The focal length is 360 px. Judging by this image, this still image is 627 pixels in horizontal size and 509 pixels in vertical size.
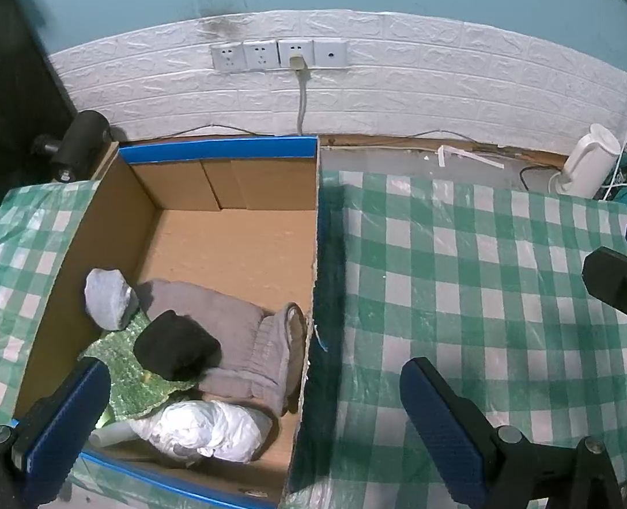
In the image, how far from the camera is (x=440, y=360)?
0.332 meters

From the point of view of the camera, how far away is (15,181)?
668mm

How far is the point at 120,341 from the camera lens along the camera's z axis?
0.962ft

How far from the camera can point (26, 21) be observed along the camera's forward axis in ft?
1.865

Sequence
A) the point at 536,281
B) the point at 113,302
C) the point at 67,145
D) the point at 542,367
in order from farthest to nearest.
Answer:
the point at 67,145 > the point at 536,281 > the point at 542,367 > the point at 113,302

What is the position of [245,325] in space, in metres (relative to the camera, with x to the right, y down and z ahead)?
(-0.055, 0.059, 0.284)

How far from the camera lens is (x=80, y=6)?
0.590 meters

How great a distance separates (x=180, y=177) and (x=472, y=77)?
2.683ft

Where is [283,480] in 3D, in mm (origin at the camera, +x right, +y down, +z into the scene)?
(-19, 199, 266)

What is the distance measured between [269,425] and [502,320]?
0.275m

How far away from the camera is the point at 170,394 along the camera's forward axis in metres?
0.265

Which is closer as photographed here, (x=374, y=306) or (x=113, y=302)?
(x=113, y=302)

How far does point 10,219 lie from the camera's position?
0.409m

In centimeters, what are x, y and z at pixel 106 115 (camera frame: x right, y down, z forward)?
(-63.7, -45.1, 91.9)

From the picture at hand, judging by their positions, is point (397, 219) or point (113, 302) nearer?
point (113, 302)

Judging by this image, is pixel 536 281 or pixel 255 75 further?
pixel 255 75

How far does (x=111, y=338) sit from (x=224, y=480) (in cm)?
17.3

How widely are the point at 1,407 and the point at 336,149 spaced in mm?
998

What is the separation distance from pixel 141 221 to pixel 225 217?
10.5 cm

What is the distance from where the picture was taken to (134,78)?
0.816m

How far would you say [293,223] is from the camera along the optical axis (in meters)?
0.409

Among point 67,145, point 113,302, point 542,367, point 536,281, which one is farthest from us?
point 67,145

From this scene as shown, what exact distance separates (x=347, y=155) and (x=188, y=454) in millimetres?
903
